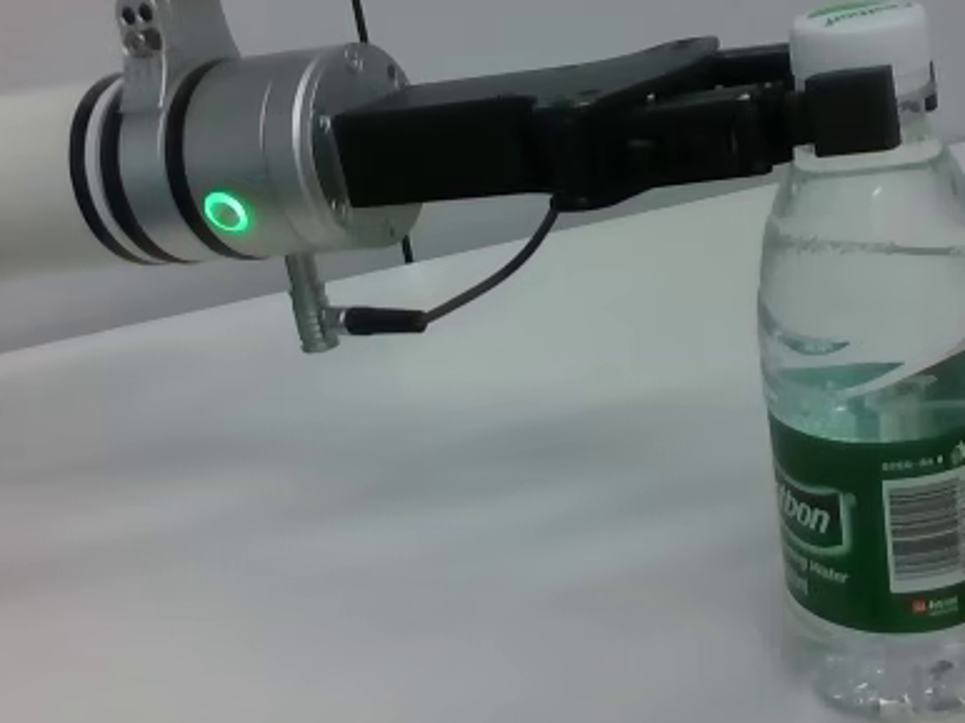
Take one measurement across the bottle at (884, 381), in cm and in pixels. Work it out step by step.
Actual size ≈ 18.1 cm
Endpoints: (863, 2), (903, 719)
Size in pixels = √((903 − 863)² + (719 − 2)²) = 718 px
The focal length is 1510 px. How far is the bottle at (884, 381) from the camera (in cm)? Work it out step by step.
Distance = focal length × actual size / size in pixels = 1510 × 18.1 / 718 = 38.1 cm
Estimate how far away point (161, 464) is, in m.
0.585
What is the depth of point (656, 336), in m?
0.640
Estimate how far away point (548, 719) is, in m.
0.406
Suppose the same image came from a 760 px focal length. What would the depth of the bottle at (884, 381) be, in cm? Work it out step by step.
Distance = focal length × actual size / size in pixels = 760 × 18.1 / 718 = 19.2 cm
